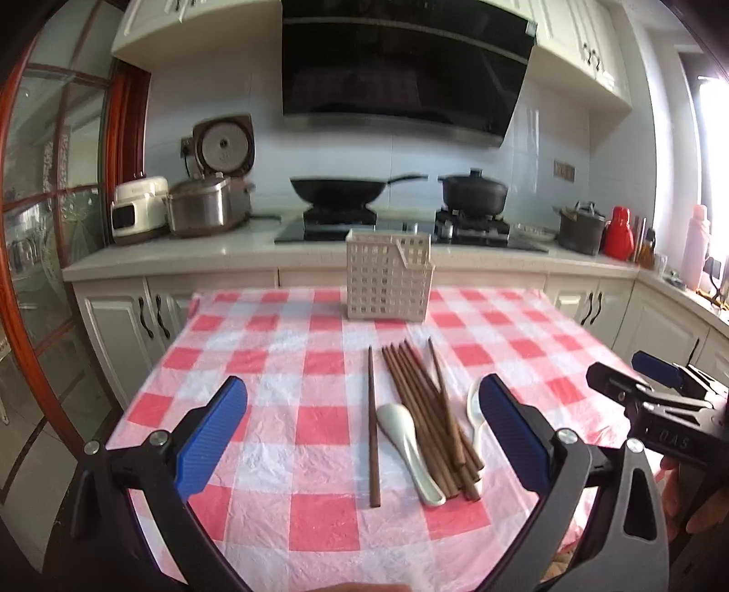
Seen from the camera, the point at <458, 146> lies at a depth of 1.067 m.
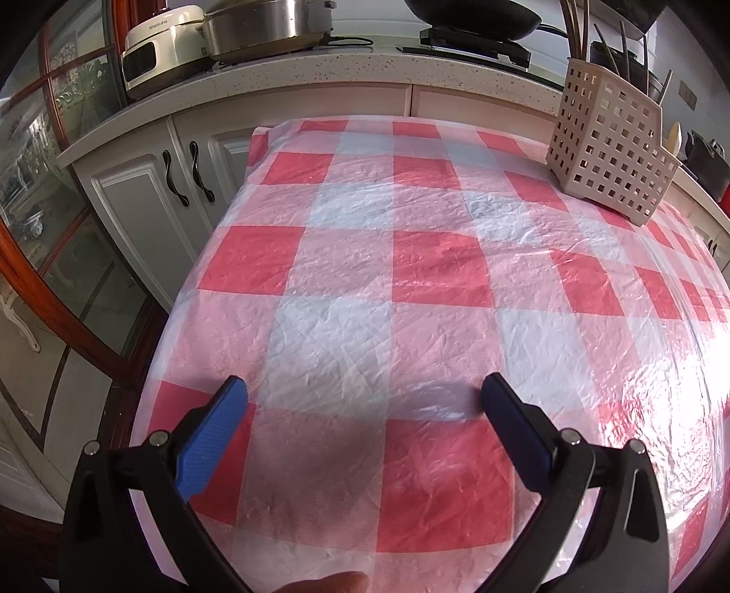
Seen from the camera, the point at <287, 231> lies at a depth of 0.176 m.
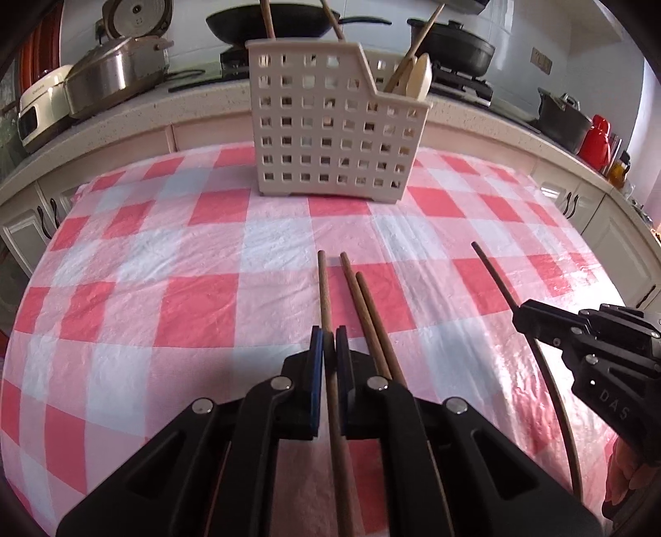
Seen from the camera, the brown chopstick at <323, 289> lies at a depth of 0.161 m.
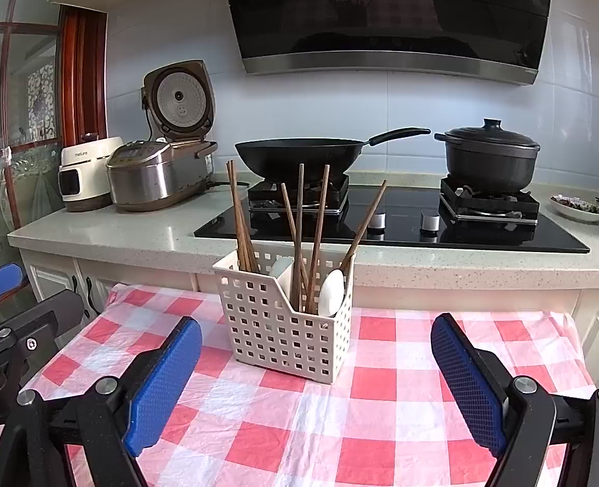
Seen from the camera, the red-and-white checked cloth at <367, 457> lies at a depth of 0.264 m.
